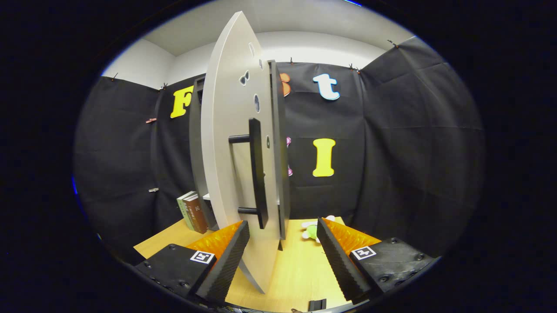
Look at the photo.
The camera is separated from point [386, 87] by 25.8 inches.
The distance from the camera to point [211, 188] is 4.9 inches.
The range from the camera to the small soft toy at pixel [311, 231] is 21.4 inches.
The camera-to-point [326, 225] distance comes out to 4.8 inches.
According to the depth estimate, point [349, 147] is 37.4 inches from the camera.
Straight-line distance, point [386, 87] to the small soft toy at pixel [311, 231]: 44.4 inches.
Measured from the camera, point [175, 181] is 35.5 inches away.
